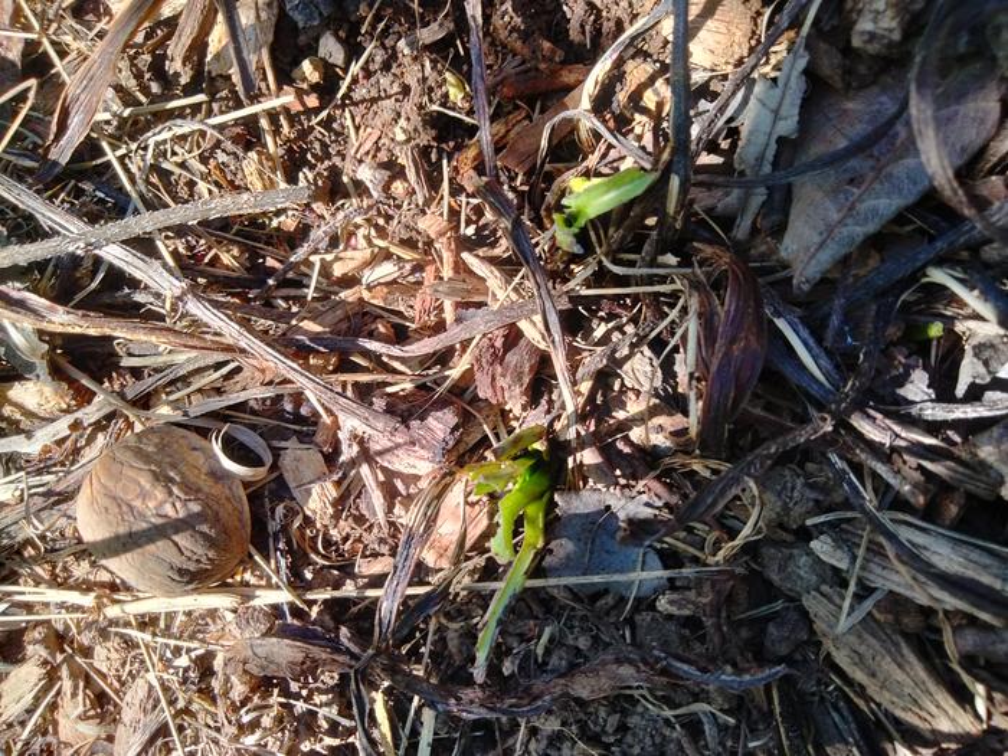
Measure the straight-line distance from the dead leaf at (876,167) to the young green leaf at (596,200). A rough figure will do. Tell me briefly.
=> 5 cm or so.
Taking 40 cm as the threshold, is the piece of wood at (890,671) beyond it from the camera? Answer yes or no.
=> No
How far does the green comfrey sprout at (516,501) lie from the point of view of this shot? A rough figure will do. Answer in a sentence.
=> It's 21 cm away.
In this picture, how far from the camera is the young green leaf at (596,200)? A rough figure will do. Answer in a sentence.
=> I'd estimate 20 cm.
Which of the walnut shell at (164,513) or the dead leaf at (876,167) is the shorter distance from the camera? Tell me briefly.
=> Going with the dead leaf.
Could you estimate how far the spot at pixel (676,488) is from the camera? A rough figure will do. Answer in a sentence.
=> The depth is 21 cm.
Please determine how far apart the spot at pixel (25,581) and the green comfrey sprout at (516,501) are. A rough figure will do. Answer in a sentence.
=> My estimate is 13 cm.
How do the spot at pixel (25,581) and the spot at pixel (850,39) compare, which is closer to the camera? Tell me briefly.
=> The spot at pixel (850,39), it seems.
